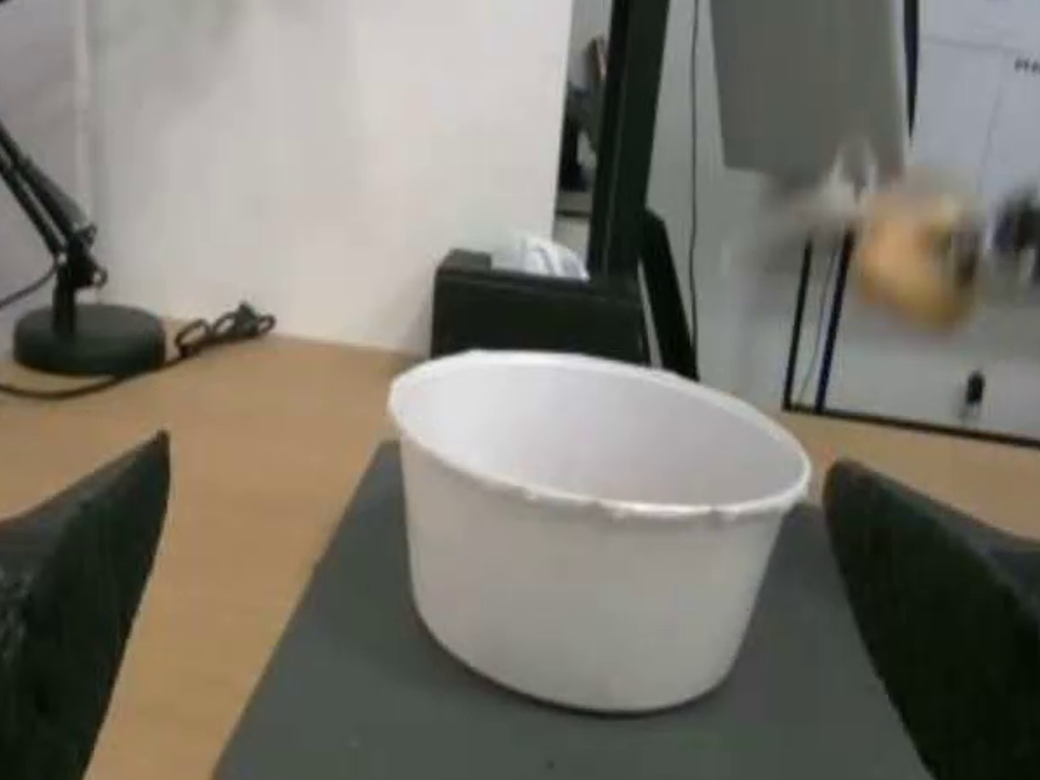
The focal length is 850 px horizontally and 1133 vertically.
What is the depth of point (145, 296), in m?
0.997
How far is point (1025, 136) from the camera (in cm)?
266.1
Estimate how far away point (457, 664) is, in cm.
44.2
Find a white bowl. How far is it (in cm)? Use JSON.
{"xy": [600, 505], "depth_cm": 36.7}
